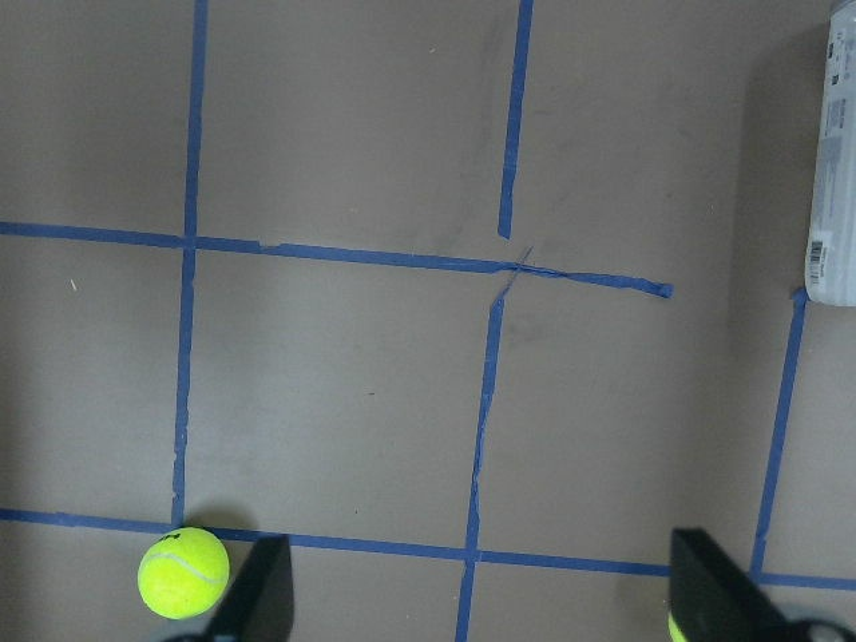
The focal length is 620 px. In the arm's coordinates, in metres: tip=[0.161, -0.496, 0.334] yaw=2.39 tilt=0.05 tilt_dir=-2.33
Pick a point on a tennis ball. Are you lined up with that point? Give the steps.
Tennis ball: pixel (182, 575)
Going straight down, the gripper lands at: (449, 371)
Gap right in the picture ~ -0.201 m
Gap up in the picture ~ -0.140 m
Picture right, in the arm's axes = (cos(yaw), sin(yaw)) = (cos(2.39), sin(2.39)) = (-0.731, 0.683)
Picture up, in the arm's axes = (-sin(yaw), cos(yaw)) = (-0.683, -0.731)
Move = gap right * picture right + gap up * picture up = -0.201 * (-0.731, 0.683) + (-0.140) * (-0.683, -0.731) = (0.243, -0.035) m
Target = tip + move = (0.161, -0.496) + (0.243, -0.035) = (0.404, -0.531) m
Distance to move = sqrt(0.243**2 + (-0.035)**2) = 0.246 m
Lined up (within 0.02 m)? 0.246 >= 0.02, so no
